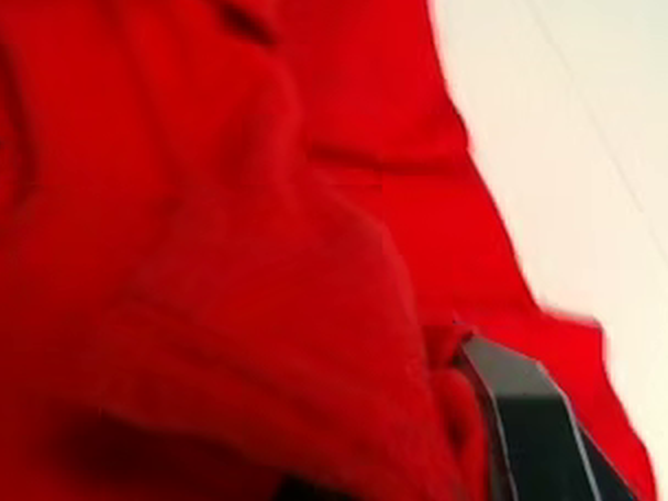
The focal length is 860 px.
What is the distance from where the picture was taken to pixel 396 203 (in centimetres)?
21.9

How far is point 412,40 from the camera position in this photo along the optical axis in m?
0.252

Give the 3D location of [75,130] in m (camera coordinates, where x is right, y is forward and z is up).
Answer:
(-0.046, 0.160, 0.021)

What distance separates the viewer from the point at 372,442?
0.062 metres

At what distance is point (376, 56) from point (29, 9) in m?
0.102

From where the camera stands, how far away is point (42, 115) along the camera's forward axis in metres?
0.161

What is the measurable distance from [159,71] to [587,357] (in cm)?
11.6

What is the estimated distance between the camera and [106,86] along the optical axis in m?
0.165

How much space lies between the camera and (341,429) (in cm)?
6.3

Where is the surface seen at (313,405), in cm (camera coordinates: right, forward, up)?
(-0.2, 6.5, -1.2)

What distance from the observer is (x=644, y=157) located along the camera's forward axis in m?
0.266

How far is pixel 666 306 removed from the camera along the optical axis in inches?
9.01

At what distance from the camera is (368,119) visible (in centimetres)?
22.9

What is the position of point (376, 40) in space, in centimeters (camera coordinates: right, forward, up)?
(1.2, 24.7, 5.9)
